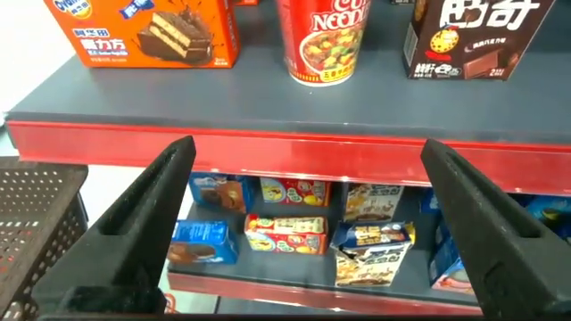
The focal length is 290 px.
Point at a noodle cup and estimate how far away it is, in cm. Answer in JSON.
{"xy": [322, 40], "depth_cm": 23.5}
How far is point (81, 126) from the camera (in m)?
0.264
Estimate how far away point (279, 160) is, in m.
0.250
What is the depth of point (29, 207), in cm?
32.2
